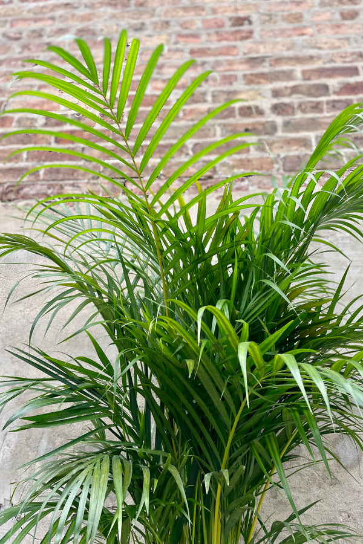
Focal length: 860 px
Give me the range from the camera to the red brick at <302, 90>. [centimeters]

About 311.8 cm.

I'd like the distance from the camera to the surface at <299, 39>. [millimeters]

About 3206 mm.

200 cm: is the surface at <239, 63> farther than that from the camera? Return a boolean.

True

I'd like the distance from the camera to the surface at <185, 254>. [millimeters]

About 2152 mm.

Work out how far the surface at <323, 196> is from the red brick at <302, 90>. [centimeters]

About 108.1 cm.

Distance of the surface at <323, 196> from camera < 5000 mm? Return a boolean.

True

